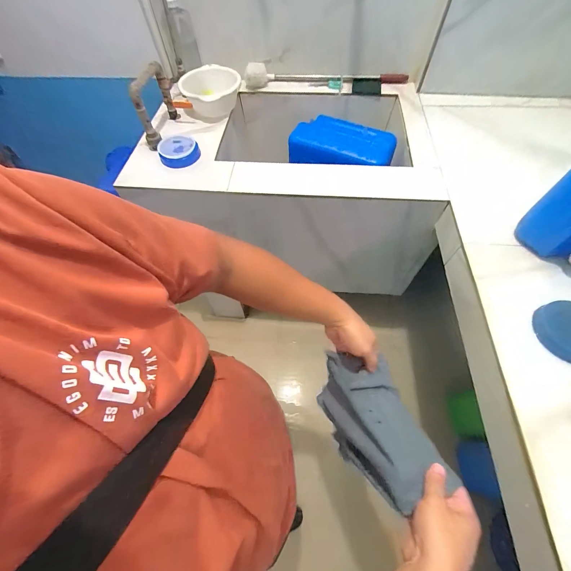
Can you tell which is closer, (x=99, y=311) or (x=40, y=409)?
(x=40, y=409)

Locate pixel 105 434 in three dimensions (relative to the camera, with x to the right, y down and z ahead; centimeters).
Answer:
(-11.7, 9.7, 17.7)

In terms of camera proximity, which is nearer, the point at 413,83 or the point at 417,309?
the point at 413,83

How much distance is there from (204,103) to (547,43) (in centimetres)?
105.0

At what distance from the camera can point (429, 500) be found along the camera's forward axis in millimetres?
343

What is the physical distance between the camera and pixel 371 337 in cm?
45.9

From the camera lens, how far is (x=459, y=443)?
111.2 cm

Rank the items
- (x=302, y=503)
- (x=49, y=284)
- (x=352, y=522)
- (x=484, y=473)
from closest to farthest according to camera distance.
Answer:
(x=49, y=284), (x=484, y=473), (x=352, y=522), (x=302, y=503)

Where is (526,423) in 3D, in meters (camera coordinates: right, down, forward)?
(0.407, 0.233, 0.460)

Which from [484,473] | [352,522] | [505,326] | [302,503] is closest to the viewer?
[505,326]

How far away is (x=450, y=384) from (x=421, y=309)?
0.387m

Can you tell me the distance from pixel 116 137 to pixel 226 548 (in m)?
1.722

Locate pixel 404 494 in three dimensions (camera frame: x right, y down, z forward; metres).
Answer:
(0.168, 0.293, 0.383)

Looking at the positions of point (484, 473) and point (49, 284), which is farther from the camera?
point (484, 473)

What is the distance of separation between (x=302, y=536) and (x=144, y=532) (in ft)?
4.355

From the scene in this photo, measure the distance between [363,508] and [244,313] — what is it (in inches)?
40.38

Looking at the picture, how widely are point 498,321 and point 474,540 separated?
1.257ft

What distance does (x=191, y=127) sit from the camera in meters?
0.924

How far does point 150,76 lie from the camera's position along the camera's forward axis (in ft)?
2.755

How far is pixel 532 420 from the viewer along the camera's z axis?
18.07 inches

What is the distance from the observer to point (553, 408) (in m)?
0.461

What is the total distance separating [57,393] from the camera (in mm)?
158

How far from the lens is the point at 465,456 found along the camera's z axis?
1073 millimetres
